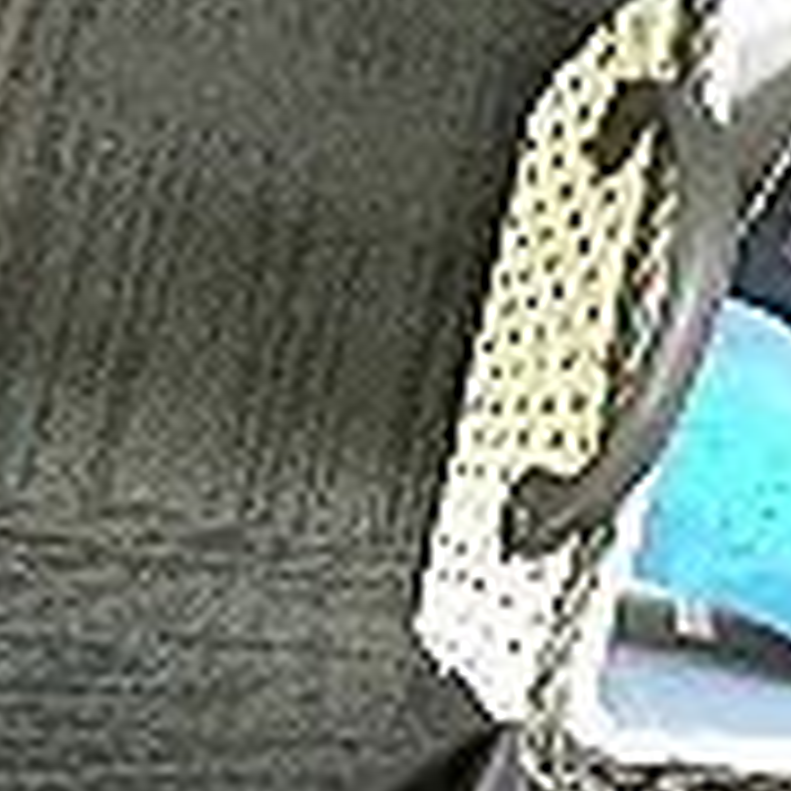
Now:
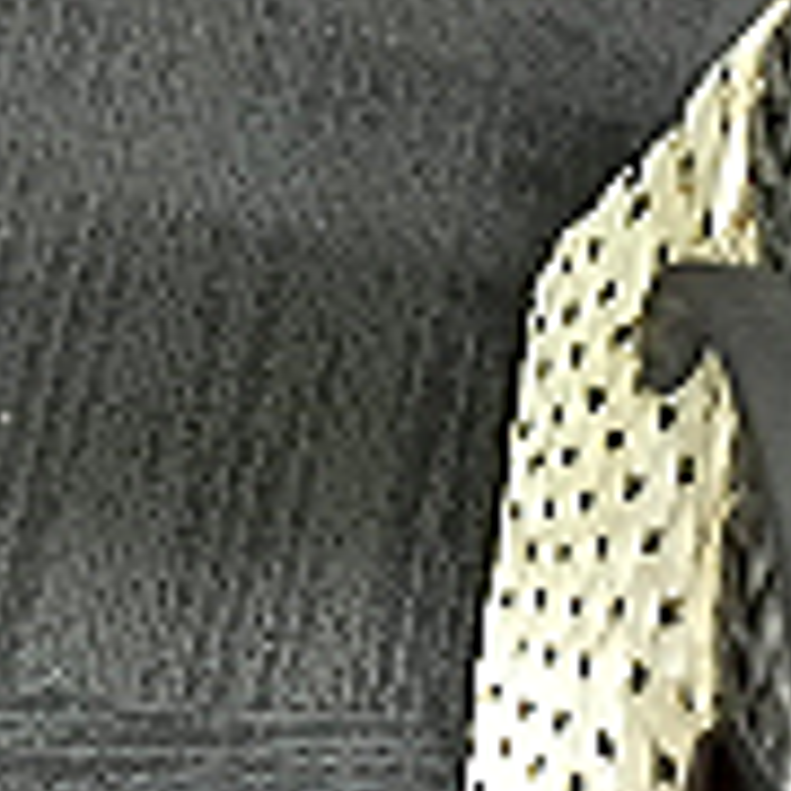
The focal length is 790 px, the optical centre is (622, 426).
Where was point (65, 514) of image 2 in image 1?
[149, 367]
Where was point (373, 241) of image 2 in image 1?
[389, 168]
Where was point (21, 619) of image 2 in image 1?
[114, 446]
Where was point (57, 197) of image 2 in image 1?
[144, 119]
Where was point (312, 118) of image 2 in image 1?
[344, 66]
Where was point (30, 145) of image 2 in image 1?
[124, 77]
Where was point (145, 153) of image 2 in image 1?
[213, 88]
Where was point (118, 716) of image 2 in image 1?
[187, 527]
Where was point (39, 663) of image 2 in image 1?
[128, 481]
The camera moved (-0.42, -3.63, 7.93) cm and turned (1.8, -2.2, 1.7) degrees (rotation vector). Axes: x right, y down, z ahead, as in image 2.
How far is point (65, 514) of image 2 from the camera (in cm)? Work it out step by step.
Same point in image 1: (149, 367)
Lens distortion: small
Corrected for the turn = (149, 367) rotated by (-1.8, 2.2, -1.7) degrees = (189, 406)
Parallax in x = 189 - 65 = 124 px
Pixels from centre = 189 - 622 = -433 px
Depth = (focal length · move right - pixels from centre · move ahead) / parallax = (790 · (-0.42) - (-433) · 7.93) / 124 = (-331.8 - (-3433.69)) / 124 = 3101.89 / 124 = 25.0 cm
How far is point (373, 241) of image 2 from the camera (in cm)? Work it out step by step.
Same point in image 1: (389, 168)
Lens distortion: small
Corrected for the turn = (389, 168) rotated by (-1.8, 2.2, -1.7) degrees = (417, 204)
Parallax in x = 417 - 373 = 44 px
Pixels from centre = 417 - 622 = -205 px
Depth = (focal length · move right - pixels from centre · move ahead) / parallax = (790 · (-0.42) - (-205) · 7.93) / 44 = (-331.8 - (-1625.65)) / 44 = 1293.85 / 44 = 29.4 cm
